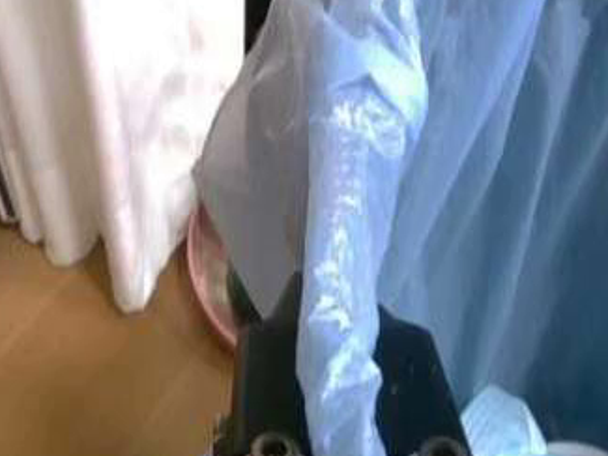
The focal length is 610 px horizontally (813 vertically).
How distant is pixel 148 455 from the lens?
1.602 ft

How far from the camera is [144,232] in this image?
52.6 cm

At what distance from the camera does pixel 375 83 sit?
4.75 inches

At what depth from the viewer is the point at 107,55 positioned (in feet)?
1.386

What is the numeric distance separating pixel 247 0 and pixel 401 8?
2.018 ft

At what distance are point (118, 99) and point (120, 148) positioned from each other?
0.030 meters

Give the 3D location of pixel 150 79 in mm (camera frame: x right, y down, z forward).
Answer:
(-119, -85, 472)

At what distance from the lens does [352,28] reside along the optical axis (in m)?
0.124

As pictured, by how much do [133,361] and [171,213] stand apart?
4.20 inches

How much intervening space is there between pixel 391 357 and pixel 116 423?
1.433 feet

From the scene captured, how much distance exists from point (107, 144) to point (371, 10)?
14.46 inches

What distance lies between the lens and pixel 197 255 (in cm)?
57.3

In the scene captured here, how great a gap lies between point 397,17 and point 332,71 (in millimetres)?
16

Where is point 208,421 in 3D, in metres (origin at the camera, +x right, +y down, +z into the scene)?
(-0.082, 0.124, 0.508)

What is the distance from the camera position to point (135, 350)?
539 mm

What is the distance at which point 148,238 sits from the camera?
0.535 metres

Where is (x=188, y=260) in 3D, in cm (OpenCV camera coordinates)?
(-11.5, 2.5, 59.4)

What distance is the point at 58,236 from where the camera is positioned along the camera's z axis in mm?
572
